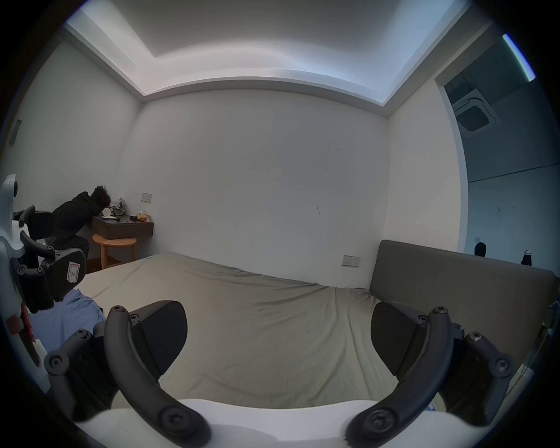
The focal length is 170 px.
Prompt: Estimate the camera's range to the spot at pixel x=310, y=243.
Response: 4.6 feet

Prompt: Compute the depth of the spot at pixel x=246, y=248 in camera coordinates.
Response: 4.7 feet

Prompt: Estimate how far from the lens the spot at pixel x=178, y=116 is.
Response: 4.6 feet

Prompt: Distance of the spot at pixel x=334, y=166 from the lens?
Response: 4.6 feet

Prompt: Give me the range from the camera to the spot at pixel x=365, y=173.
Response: 4.6 feet

